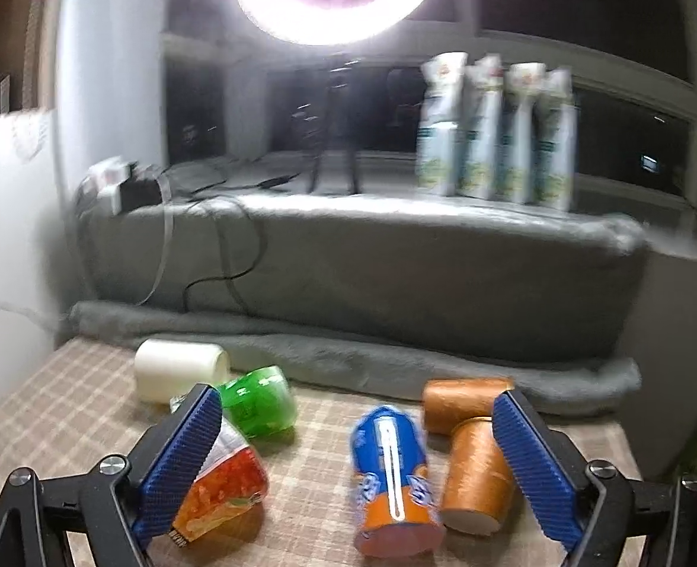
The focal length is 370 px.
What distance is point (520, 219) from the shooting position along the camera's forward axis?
36.9 centimetres

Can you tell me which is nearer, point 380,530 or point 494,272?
point 380,530

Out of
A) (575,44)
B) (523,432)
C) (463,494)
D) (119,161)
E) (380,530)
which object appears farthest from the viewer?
(575,44)

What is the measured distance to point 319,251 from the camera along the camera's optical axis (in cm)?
41.7

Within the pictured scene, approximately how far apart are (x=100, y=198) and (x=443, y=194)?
0.52 m

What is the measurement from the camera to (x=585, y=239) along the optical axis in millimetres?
341

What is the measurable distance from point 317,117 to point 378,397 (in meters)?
0.36

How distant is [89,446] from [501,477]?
41.6 cm

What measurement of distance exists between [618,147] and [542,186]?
787 millimetres

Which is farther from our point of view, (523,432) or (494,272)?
(494,272)

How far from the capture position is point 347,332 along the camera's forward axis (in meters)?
0.45

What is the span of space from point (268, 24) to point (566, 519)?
0.56 meters

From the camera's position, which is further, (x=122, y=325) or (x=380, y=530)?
(x=122, y=325)

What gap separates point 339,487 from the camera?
0.29m

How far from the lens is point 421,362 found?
0.39 m

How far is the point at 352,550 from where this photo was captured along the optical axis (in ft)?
0.76

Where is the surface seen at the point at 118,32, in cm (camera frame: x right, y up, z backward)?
(-47.8, 52.2, -50.8)

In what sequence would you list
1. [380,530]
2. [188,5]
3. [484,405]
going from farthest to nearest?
[188,5] → [484,405] → [380,530]

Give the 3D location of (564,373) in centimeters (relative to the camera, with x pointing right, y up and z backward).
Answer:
(24.7, -10.2, -35.6)

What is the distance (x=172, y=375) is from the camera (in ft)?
1.16

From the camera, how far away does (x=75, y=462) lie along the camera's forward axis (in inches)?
10.89

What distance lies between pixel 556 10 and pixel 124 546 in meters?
1.36

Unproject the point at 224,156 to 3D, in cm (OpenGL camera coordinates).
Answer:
(-41.6, 42.5, -112.4)
